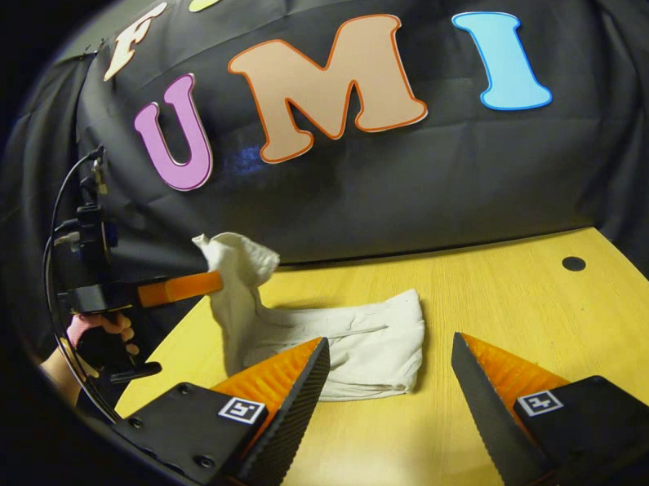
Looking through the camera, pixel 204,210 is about 66.4 cm away.
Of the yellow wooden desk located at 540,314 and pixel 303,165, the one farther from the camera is pixel 303,165.
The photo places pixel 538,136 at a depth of 35.4 cm.
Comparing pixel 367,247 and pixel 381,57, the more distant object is pixel 367,247.
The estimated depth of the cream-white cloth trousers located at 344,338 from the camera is 42.8 cm.
